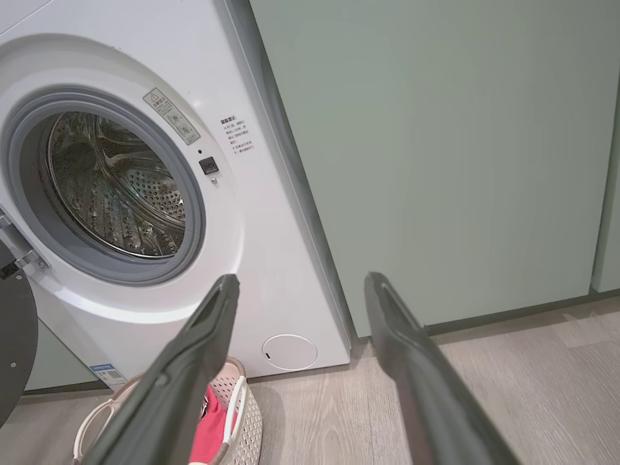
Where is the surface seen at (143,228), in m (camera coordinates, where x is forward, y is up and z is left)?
(0.881, 0.010, 0.470)

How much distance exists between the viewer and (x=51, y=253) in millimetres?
574

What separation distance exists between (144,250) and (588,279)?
3.156 feet

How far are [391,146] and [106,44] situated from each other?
386 mm

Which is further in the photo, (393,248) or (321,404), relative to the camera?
(321,404)

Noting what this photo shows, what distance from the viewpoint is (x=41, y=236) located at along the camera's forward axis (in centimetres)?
55.4

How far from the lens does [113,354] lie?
676 millimetres

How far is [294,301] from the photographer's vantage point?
1.867 feet

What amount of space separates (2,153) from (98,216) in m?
0.33

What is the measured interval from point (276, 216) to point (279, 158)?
0.09 meters

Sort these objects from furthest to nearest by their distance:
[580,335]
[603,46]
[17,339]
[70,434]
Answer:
1. [70,434]
2. [580,335]
3. [17,339]
4. [603,46]

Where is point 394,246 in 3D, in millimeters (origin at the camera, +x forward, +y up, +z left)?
(521, -23, -137)

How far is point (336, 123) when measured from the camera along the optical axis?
440mm

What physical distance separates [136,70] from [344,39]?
27.0 centimetres

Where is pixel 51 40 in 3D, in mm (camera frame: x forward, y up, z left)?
(403, 249, 334)

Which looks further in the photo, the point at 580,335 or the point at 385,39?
the point at 580,335

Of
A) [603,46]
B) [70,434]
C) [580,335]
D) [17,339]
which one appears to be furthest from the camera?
[70,434]

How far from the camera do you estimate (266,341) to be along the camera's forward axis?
2.040ft

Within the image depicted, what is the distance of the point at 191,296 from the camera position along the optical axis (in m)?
0.60

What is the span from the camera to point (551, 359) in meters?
0.56

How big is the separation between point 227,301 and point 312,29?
1.306 feet

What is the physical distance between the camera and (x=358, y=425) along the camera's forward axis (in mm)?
554

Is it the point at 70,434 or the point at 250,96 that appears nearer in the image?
the point at 250,96
